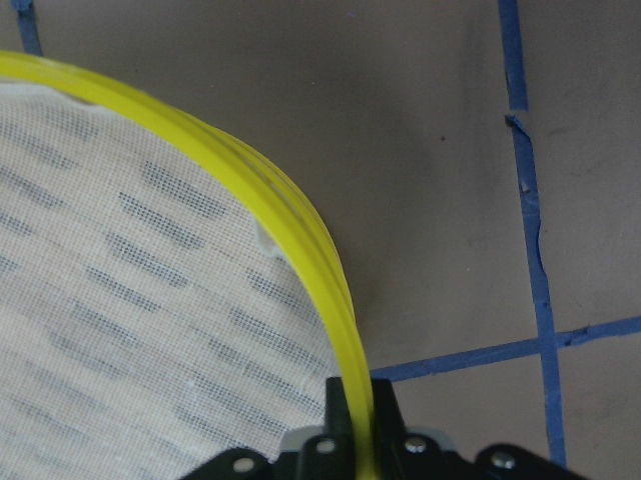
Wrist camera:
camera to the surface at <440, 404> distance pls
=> ~10.8 in
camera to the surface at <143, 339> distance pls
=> ~6.3 in
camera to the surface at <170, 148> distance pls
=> ~5.6 in
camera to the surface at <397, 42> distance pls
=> ~9.4 in
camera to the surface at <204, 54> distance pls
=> ~9.3 in
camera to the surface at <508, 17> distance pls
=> ~9.4 in
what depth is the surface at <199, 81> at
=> ~9.4 in
